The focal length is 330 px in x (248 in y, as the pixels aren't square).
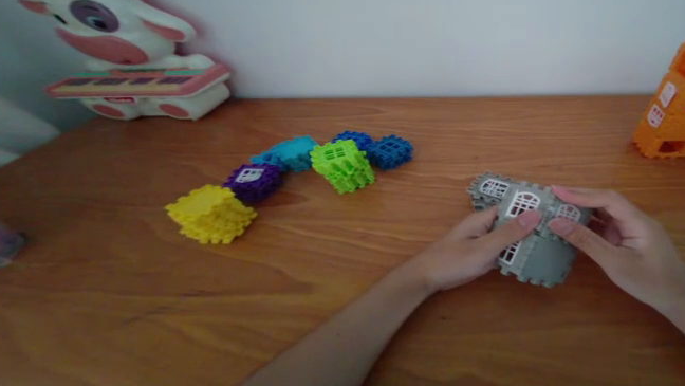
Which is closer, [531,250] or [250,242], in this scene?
[531,250]

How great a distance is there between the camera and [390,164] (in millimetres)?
462

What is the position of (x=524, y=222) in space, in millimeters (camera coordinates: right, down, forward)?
(144, 36, 248)

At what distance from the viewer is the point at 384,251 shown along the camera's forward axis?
0.372m

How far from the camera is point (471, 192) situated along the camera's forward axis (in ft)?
1.229

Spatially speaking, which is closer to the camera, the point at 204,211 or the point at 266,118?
the point at 204,211

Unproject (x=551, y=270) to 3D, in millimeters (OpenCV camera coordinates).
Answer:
(167, 88, 255)

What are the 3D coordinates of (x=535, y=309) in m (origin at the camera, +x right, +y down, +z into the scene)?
(0.167, 0.138, 0.285)

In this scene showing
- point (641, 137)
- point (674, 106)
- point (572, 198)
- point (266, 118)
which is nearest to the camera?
point (572, 198)

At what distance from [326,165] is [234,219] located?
12.9cm

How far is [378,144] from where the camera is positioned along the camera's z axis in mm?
471

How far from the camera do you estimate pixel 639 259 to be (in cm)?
20.8

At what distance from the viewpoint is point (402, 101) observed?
0.578 m

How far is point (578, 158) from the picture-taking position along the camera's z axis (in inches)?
14.89

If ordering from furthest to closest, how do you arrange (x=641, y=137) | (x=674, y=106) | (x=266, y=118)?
(x=266, y=118)
(x=641, y=137)
(x=674, y=106)

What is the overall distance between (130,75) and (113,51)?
0.181 ft

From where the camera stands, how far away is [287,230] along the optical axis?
0.441m

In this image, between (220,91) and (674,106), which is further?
(220,91)

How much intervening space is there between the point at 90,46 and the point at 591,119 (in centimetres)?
82.5

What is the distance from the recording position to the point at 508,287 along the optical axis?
0.303m

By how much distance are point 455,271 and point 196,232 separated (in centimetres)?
28.5

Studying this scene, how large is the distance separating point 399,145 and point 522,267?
274mm

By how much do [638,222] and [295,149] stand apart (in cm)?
42.9
